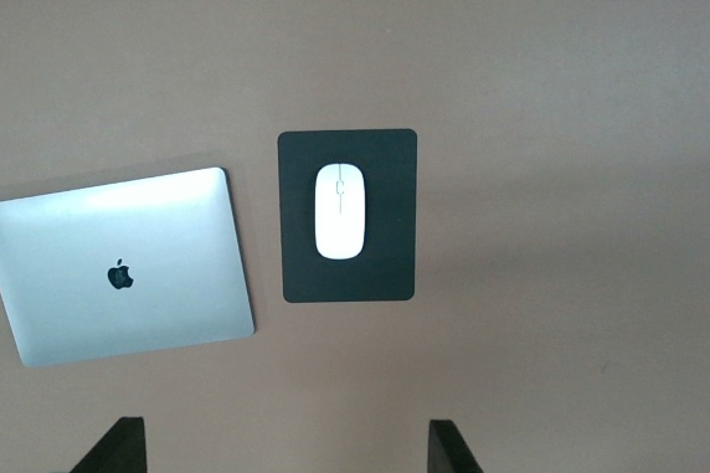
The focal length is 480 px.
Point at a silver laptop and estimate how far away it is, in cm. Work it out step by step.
Pixel: (123, 268)
Opposite edges: (102, 186), (128, 353)
Size in pixels = sqrt((128 - 102)^2 + (353 - 186)^2) = 169 px
Physical size ≈ 21.2 cm
Depth = focal length * physical size / size in pixels = 480 * 21.2 / 169 = 60.2 cm
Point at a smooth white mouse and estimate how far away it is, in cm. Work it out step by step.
Pixel: (339, 181)
Opposite edges: (340, 164), (340, 258)
Size in pixels = 258 - 164 = 94 px
Physical size ≈ 11.1 cm
Depth = focal length * physical size / size in pixels = 480 * 11.1 / 94 = 56.7 cm
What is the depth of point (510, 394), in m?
0.64
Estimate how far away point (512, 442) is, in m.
0.66
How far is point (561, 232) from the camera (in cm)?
59.4
